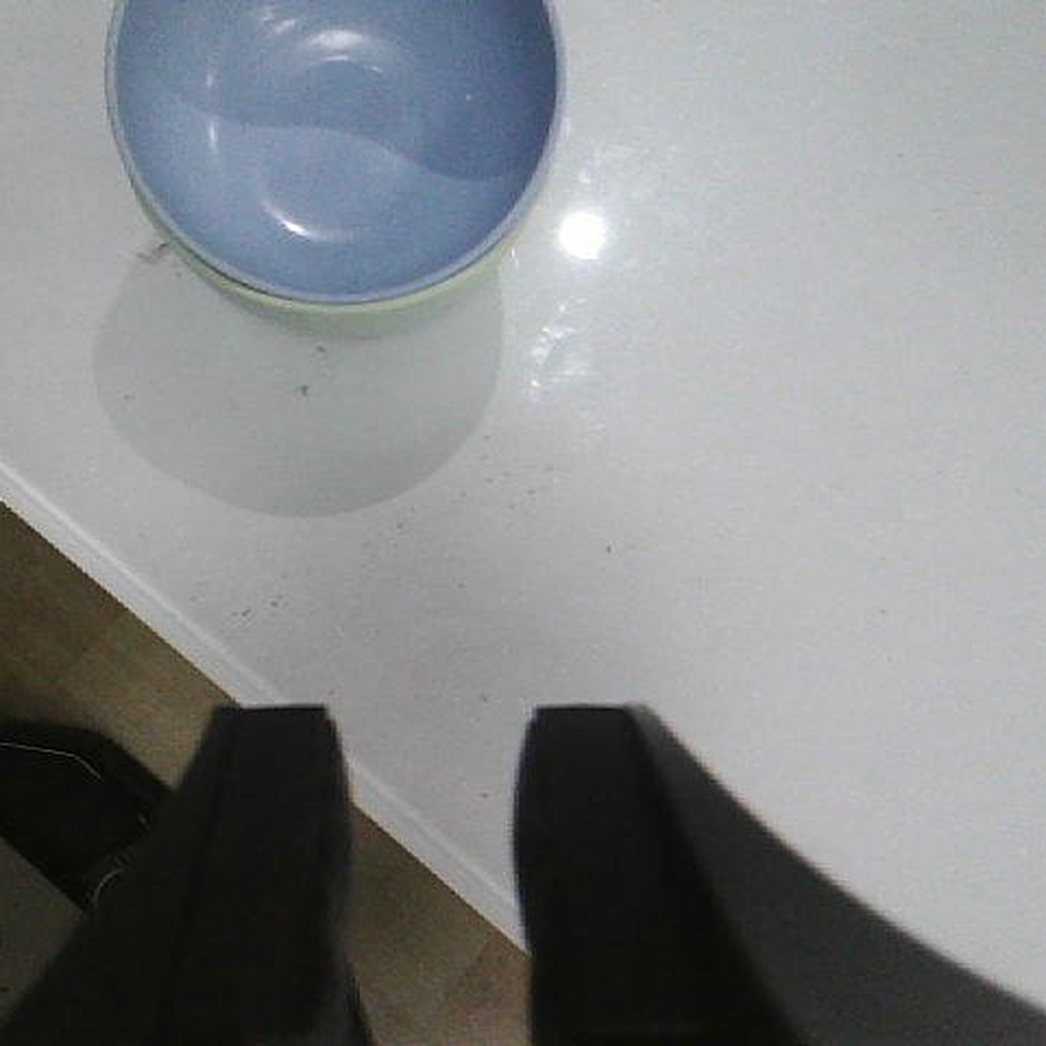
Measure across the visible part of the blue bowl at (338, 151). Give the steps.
Physical size ≈ 12.7 cm
Edges: (123, 152), (545, 152)
Size in pixels = 545 − 123 = 422 px
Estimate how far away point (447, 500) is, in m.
0.358
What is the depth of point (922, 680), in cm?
34.2
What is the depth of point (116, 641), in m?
1.070
